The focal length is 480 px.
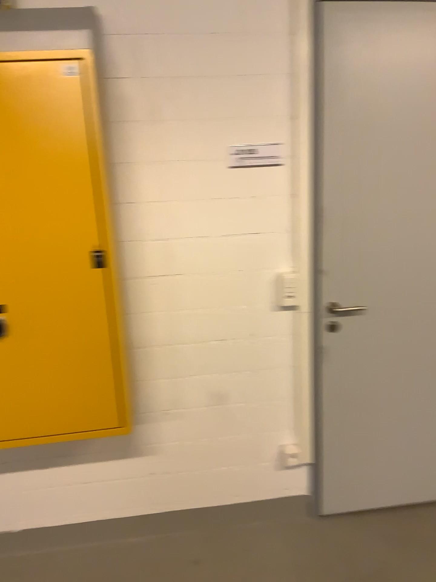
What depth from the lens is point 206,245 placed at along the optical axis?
1.99 metres

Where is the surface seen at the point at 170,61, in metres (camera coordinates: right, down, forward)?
(-0.18, -0.84, 1.82)

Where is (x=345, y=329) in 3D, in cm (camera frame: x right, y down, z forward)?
(57, 20, 215)

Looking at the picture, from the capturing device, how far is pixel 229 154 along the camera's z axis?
1930mm

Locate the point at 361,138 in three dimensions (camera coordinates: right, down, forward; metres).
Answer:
(0.59, -0.60, 1.99)

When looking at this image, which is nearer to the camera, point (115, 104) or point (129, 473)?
point (115, 104)

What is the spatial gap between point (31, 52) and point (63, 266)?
666mm

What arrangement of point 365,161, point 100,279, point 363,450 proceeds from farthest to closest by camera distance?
point 363,450 → point 365,161 → point 100,279

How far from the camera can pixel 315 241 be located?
2.05m

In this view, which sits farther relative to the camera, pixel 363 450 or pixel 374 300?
pixel 363 450

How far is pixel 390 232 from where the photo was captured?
2.09m

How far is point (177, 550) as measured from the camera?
2109mm

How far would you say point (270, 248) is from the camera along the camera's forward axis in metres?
2.03

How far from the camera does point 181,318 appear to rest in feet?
6.69

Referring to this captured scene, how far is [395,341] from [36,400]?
1537 millimetres

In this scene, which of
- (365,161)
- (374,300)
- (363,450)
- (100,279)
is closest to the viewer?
(100,279)

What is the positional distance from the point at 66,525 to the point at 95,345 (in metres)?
1.02

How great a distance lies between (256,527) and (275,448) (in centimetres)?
37

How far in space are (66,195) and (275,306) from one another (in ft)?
3.18

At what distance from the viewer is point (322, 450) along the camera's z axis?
2.26m

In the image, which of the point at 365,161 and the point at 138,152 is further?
the point at 365,161

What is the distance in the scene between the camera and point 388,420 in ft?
7.50

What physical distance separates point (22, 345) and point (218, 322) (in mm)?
788
